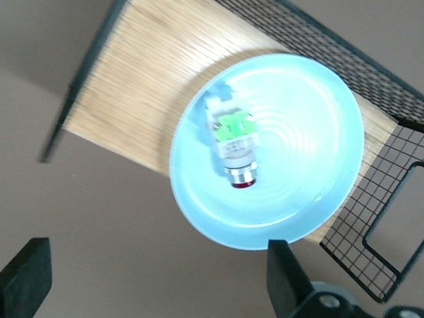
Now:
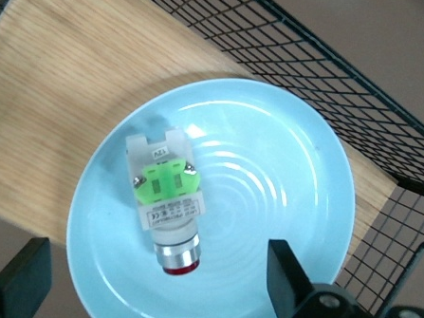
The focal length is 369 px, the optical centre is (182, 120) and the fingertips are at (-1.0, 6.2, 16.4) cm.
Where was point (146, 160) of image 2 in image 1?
[220, 113]
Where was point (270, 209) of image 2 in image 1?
[303, 144]
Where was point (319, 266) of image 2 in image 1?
[338, 184]
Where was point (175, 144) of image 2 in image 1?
[238, 101]
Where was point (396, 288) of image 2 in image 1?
[394, 194]
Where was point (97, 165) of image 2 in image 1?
[185, 119]
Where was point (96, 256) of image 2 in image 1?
[187, 180]
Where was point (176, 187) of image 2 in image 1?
[241, 129]
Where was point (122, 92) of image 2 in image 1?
[200, 68]
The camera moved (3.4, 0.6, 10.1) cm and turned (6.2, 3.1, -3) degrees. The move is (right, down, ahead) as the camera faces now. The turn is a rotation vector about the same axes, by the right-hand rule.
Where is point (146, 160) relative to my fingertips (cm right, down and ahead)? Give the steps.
In image 1: (220, 113)
Lens distortion: small
Without the rotation = (220, 113) rotated by (-6.2, -3.1, 3) degrees = (199, 154)
Parallax in x = 199 - 146 = 53 px
Pixels from centre = 199 - 182 = 17 px
Depth = (focal length * move right - pixels from centre * move ahead) / parallax = (369 * 3.4 - 17 * 10.1) / 53 = (1254.6 - 171.7) / 53 = 1082.9 / 53 = 20.4 cm
Right of the camera = (x - centre x) * depth / focal length = (146 - 182) * 20.4 / 369 = -2.0 cm
Down from the camera = (y - centre y) * depth / focal length = (160 - 120) * 20.4 / 369 = 2.2 cm
From the fingertips = (right, down, depth) - fingertips = (-2.0, 2.2, 20.4) - (-1.0, 6.2, 16.4) = (-1.0, -4.0, 4.0) cm
Between the fingers? no
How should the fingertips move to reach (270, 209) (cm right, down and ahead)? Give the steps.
In image 1: (303, 144)
Lens distortion: small
Without the rotation = (303, 144) rotated by (-6.2, -3.1, 3) degrees = (280, 190)
Parallax in y = 190 - 209 = -19 px
Pixels from centre = 190 - 120 = 70 px
Depth = (focal length * move down - pixels from centre * move ahead) / parallax = (369 * 0.6 - 70 * 10.1) / (-19) = (221.4 - 707) / (-19) = -485.6 / (-19) = 25.6 cm
Right of the camera = (x - centre x) * depth / focal length = (270 - 182) * 25.6 / 369 = 6.1 cm
Down from the camera = (y - centre y) * depth / focal length = (209 - 120) * 25.6 / 369 = 6.2 cm
From the fingertips = (right, down, depth) - fingertips = (6.1, 6.2, 25.6) - (-1.0, 6.2, 16.4) = (7.1, 0.0, 9.2) cm
Between the fingers? no
